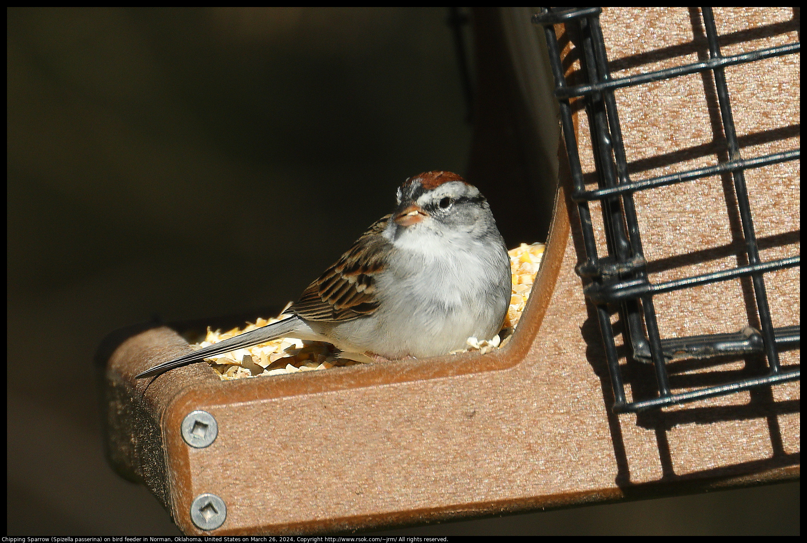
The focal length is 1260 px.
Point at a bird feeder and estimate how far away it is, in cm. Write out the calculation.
Pixel: (583, 342)
Opposite edges: (186, 531), (796, 158)
Apparent span = √((796 - 186)² + (531 - 158)²) = 715 px
Real span ≈ 21.0 cm
Depth = focal length × real span / apparent span = 1260 × 21.0 / 715 = 37.0 cm
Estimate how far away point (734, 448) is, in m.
0.37
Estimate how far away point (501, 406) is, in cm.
37.1
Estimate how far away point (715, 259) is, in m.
0.37
